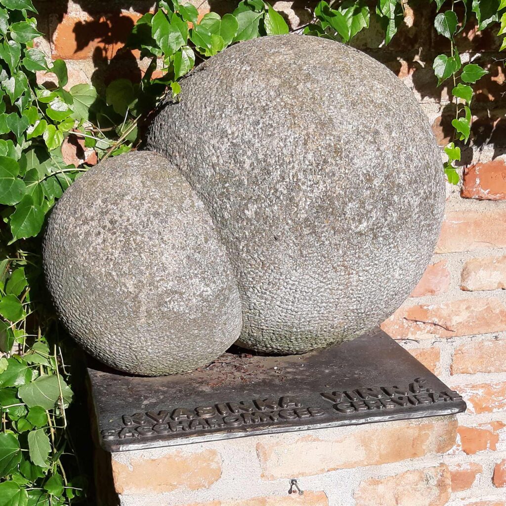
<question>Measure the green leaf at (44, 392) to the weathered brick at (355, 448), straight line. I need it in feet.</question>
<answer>1.8 feet</answer>
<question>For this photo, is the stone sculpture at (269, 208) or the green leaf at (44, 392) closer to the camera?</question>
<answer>The stone sculpture</answer>
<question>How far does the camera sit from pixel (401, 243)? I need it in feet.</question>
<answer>4.2 feet</answer>
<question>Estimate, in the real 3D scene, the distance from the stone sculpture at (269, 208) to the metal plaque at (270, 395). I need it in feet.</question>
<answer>0.9 feet</answer>
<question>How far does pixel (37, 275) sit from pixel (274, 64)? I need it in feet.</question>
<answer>1.8 feet</answer>
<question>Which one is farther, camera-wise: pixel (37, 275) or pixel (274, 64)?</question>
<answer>Pixel (37, 275)</answer>
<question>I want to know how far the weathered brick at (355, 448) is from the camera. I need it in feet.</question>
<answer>4.3 feet</answer>
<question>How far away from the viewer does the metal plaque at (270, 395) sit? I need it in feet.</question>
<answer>4.4 feet</answer>
